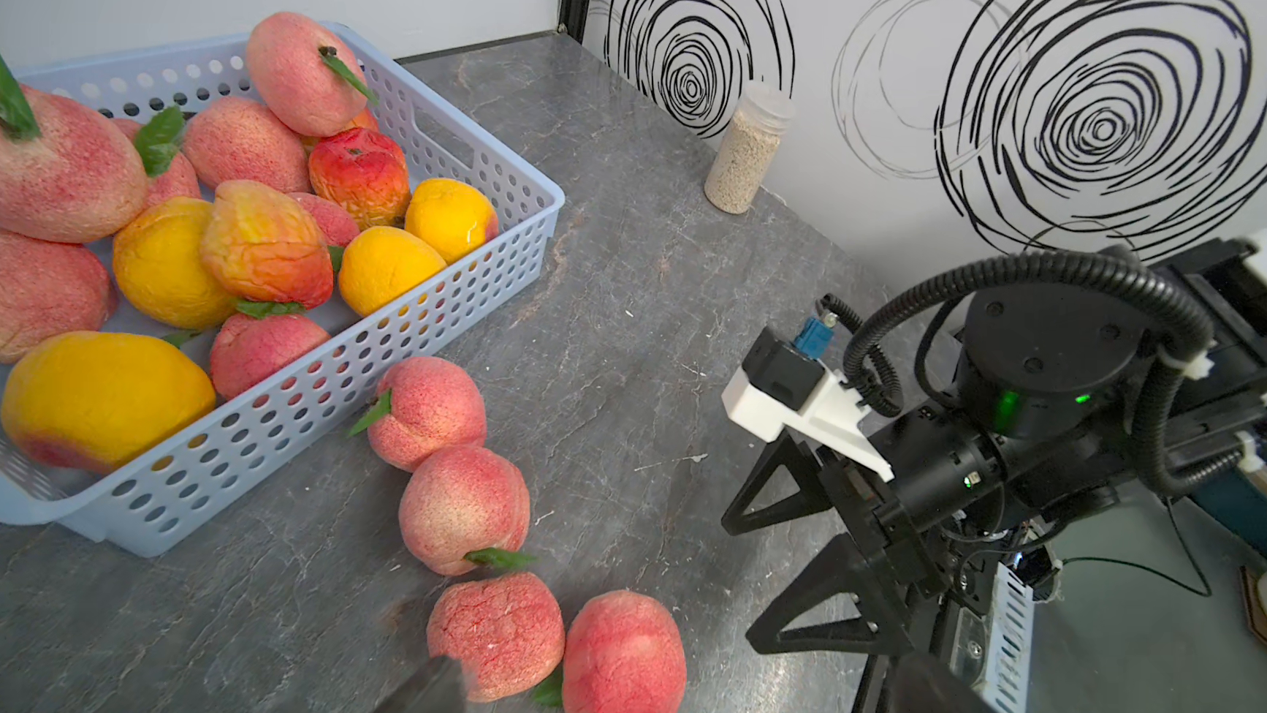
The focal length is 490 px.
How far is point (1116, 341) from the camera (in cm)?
18.8
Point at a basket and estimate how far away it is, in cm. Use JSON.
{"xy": [139, 509], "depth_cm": 22.6}
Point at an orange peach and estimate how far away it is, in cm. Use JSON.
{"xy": [266, 256], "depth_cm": 27.3}
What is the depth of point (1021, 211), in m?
0.596
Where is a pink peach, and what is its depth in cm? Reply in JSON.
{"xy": [465, 503], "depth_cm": 26.0}
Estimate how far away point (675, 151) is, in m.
0.656
